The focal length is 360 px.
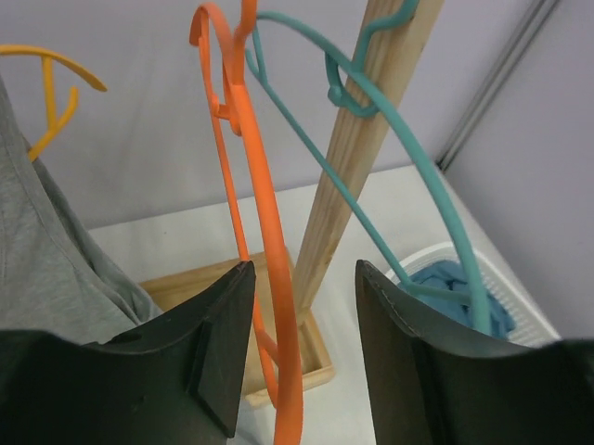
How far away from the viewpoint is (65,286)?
31.4cm

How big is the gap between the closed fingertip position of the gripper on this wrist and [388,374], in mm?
65

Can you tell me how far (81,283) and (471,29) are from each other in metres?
0.719

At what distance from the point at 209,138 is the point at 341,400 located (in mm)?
490

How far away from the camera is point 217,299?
10.0 cm

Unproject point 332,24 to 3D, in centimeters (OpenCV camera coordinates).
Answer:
(4.7, -30.0, 54.4)

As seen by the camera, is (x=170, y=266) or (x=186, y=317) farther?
(x=170, y=266)

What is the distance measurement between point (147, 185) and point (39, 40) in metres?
0.285

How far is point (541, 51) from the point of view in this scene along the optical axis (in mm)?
659

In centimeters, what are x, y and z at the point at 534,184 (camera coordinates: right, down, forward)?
(47.3, -7.8, 73.1)

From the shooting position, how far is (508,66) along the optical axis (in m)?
0.712

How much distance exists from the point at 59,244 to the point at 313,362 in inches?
16.41

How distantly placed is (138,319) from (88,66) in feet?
1.096

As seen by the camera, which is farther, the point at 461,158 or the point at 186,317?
the point at 461,158

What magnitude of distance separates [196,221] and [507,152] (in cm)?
67.3

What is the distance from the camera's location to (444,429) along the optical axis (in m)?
0.061

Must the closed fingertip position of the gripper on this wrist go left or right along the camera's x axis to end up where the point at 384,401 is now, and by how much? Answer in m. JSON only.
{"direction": "right", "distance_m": 0.021}

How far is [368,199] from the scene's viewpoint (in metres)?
0.828

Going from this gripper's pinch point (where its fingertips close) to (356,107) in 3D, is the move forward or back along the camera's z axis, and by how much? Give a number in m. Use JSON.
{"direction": "forward", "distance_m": 0.099}

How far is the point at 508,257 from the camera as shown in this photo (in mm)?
813

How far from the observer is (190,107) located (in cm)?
56.8

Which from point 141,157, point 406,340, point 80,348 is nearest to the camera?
point 80,348

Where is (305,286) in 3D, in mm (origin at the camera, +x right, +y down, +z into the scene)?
(5, 86, 488)

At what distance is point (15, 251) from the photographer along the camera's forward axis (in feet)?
0.854

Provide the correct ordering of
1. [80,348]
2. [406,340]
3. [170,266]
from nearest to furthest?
[80,348] → [406,340] → [170,266]

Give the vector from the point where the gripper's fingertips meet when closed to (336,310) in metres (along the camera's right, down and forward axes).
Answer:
(0.063, 0.141, 0.516)
